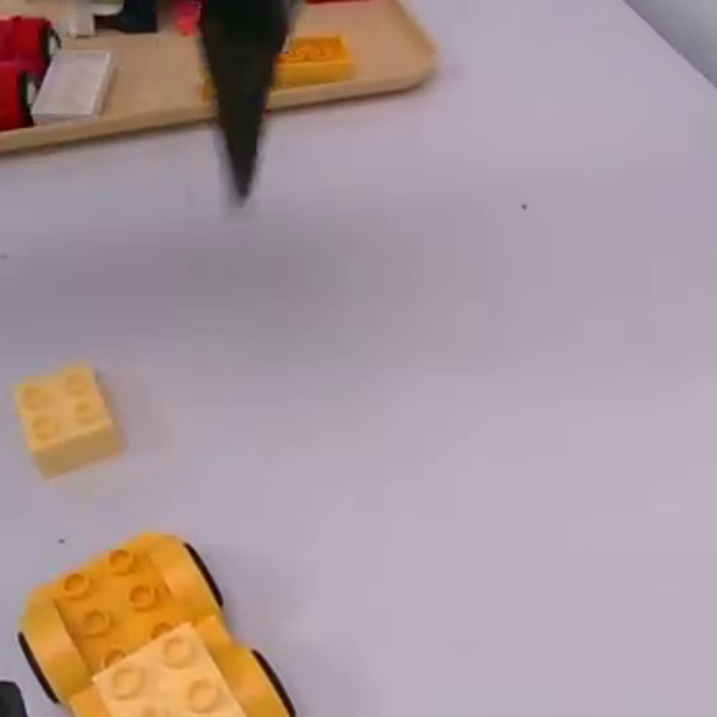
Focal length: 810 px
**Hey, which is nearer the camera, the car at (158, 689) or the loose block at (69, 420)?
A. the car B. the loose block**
A

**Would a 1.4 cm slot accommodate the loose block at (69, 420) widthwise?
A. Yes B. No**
B

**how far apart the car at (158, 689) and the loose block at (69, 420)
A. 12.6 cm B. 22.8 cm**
A

